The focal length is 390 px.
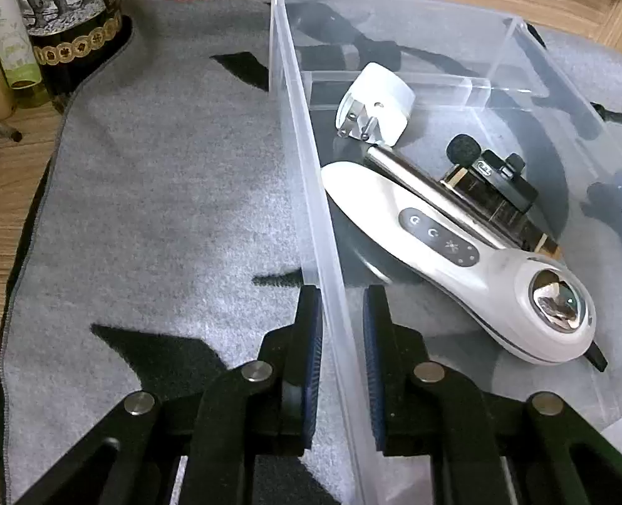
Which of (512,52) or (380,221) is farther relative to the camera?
(512,52)

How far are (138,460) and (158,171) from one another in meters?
0.17

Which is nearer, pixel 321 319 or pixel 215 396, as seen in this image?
pixel 215 396

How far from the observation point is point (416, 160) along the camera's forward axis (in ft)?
0.70

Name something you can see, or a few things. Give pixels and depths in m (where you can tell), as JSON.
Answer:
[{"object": "grey mat", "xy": [170, 222], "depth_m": 0.183}, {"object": "clear plastic bin", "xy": [470, 84]}, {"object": "small black clip microphone", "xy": [495, 185], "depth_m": 0.190}, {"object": "white plug adapter", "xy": [379, 103], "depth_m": 0.190}]

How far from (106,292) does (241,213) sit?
78mm

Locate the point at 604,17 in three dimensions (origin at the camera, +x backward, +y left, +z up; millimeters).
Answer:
(-344, -410, 316)

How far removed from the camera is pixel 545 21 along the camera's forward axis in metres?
0.37

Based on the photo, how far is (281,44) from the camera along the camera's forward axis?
0.478 feet

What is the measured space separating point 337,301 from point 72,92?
231 millimetres

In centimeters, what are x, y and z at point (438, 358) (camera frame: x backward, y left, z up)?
(-16.1, -5.6, -4.8)

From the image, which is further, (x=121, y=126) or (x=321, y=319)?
(x=121, y=126)

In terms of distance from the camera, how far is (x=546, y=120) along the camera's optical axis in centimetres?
18.7

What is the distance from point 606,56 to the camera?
0.30 meters

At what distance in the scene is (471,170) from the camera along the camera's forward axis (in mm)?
194

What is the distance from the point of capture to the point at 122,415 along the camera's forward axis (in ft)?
0.22

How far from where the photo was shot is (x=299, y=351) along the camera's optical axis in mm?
87

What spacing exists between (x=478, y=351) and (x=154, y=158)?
196mm
